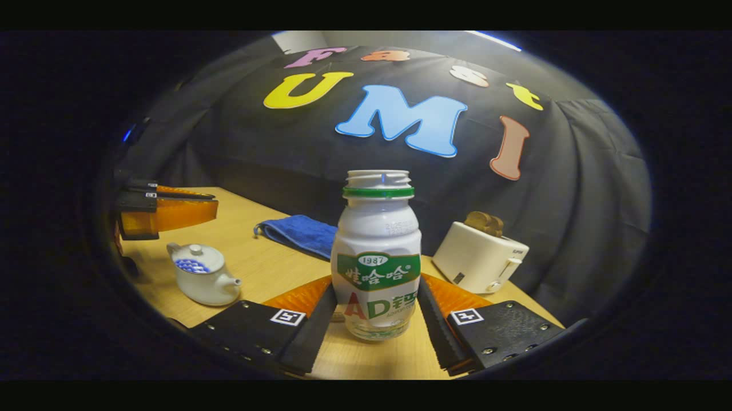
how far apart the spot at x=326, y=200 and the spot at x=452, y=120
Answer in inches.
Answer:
20.1 inches.
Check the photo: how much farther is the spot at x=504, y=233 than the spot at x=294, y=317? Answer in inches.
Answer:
17.5 inches.
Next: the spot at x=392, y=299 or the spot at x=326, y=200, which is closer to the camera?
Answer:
The spot at x=392, y=299.
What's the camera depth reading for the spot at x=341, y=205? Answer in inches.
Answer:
23.5 inches.
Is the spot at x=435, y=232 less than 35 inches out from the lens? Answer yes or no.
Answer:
Yes.
